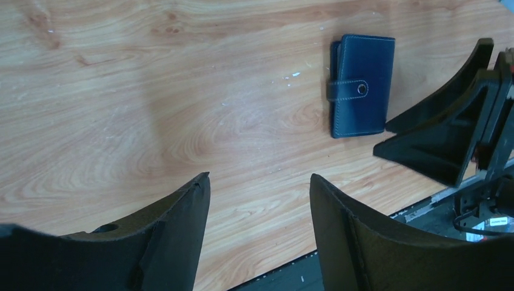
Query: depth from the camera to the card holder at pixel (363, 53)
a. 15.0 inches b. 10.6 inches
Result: b
